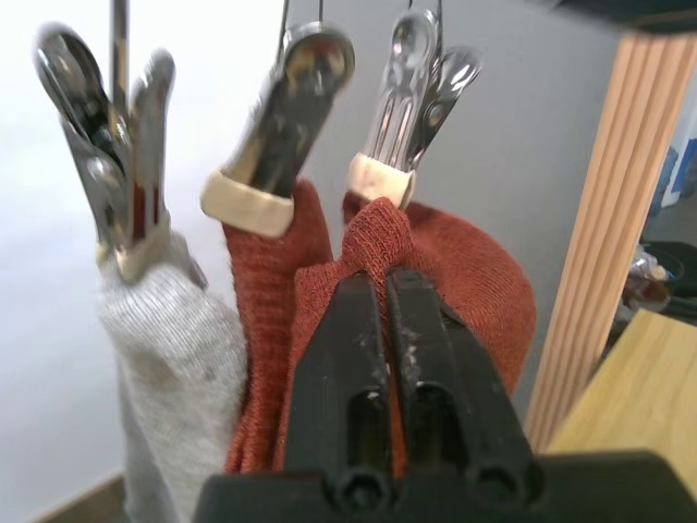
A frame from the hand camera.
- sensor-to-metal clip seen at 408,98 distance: 12.5 cm
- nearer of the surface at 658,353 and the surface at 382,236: The surface at 382,236
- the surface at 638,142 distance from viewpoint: 35.0 cm
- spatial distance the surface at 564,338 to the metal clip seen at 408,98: 43.5 cm
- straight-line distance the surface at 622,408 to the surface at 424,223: 36.4 cm
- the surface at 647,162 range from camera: 35.5 cm
